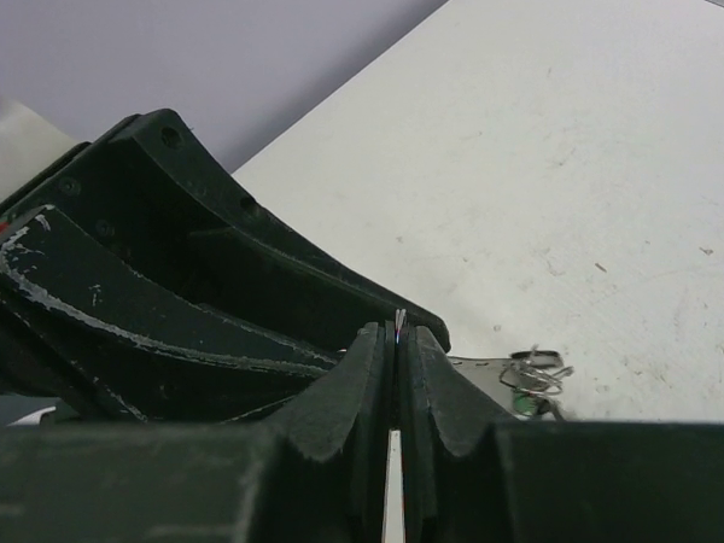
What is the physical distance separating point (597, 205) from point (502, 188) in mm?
95

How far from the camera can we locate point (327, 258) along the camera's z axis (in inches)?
6.97

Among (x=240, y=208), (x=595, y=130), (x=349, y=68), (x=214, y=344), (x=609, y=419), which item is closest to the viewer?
(x=214, y=344)

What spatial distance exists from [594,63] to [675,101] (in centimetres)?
10.3

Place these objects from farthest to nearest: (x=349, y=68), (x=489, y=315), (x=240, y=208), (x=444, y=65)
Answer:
(x=349, y=68)
(x=444, y=65)
(x=489, y=315)
(x=240, y=208)

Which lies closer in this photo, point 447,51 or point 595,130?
point 595,130

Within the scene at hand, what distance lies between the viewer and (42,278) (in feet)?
0.424

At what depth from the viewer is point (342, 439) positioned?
2.74 inches

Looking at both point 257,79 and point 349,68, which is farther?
point 349,68

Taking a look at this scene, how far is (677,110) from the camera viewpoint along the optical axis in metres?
0.517

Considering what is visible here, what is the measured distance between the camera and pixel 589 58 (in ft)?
1.905

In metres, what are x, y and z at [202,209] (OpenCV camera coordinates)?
(-0.049, -0.019, 0.168)

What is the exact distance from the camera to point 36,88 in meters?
0.475

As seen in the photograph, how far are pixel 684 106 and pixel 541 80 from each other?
0.155 m

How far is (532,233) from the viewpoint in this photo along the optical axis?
496 mm

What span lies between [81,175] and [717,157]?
543 mm

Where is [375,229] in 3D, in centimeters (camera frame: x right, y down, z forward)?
(1.6, -4.3, 54.8)

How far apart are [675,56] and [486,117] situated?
22.0cm

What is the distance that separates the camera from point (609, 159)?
51.1cm

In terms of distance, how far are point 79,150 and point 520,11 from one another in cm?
63.2

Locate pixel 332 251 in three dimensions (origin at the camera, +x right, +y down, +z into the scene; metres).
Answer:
(-0.029, -0.021, 0.549)

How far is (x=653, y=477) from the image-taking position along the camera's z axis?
1.22 inches

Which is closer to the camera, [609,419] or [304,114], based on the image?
[609,419]
